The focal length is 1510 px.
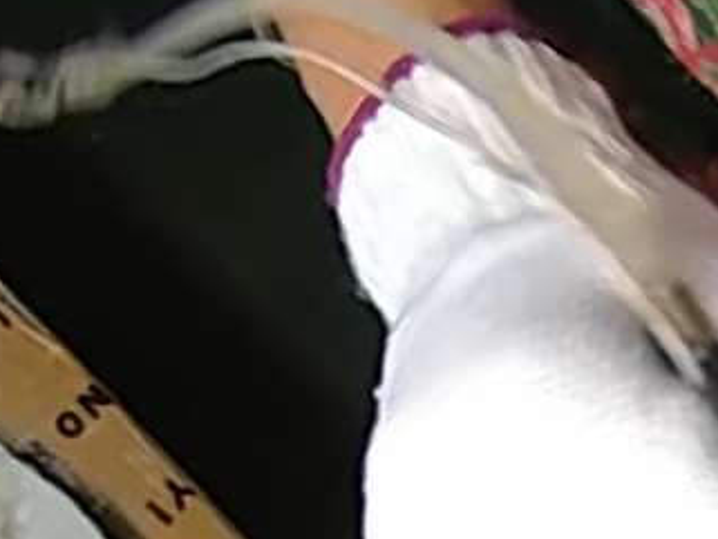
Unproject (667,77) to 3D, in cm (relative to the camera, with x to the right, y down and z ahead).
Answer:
(7.4, -4.6, 36.1)

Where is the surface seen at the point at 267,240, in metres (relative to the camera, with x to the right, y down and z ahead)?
(-0.053, -0.017, 0.877)

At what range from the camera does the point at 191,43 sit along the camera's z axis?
0.361 m

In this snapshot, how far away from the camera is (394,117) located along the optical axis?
29.4 centimetres

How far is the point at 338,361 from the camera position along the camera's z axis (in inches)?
35.01

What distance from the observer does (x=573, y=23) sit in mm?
374

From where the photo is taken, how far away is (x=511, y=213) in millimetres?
259

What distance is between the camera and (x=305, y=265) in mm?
889

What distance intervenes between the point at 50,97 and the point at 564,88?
18.1 centimetres

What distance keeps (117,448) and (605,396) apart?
0.433 metres

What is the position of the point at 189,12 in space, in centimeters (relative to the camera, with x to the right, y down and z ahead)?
(-4.0, -6.1, 35.9)

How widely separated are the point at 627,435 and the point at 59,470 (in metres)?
0.437

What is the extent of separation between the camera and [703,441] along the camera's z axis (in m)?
0.214

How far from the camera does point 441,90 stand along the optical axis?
0.949 feet

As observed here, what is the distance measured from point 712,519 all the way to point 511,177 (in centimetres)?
8.0

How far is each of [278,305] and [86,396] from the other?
26.1 cm

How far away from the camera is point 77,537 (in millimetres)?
570
